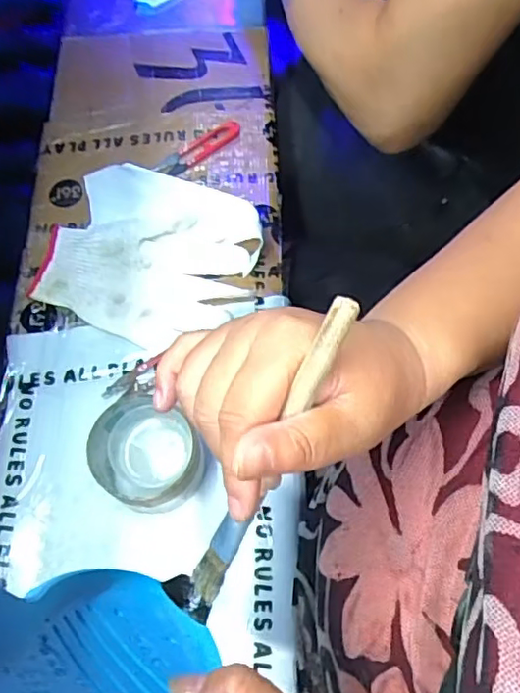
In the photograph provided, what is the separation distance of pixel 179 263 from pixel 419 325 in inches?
12.80

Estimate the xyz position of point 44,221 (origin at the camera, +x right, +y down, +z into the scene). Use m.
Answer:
(-0.215, -0.125, 0.605)

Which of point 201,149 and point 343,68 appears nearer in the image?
point 343,68

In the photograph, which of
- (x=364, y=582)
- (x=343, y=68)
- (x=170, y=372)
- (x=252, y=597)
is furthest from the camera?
(x=343, y=68)

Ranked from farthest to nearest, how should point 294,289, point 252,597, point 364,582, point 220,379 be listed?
point 294,289 > point 252,597 > point 364,582 > point 220,379

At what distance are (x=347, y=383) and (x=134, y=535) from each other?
292mm

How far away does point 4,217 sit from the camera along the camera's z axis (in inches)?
26.32

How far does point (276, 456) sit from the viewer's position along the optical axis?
22.0 centimetres

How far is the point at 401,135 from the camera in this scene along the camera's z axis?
0.53 meters

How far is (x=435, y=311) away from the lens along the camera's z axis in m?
0.29

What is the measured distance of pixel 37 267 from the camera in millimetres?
577

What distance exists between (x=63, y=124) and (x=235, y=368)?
51.5 centimetres

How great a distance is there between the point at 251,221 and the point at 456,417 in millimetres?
301

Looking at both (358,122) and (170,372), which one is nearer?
(170,372)

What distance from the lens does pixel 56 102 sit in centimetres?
66.7

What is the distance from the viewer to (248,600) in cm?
44.5

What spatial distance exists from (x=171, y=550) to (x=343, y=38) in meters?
0.44

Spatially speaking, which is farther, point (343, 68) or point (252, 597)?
point (343, 68)

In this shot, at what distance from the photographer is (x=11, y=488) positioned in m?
0.48

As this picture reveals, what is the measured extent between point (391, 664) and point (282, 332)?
0.18 metres

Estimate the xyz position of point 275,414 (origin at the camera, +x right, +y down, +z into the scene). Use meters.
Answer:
(0.006, 0.027, 0.237)

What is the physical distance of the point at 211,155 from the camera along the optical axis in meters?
0.63

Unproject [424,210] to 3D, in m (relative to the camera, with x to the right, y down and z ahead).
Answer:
(0.195, -0.161, 0.722)
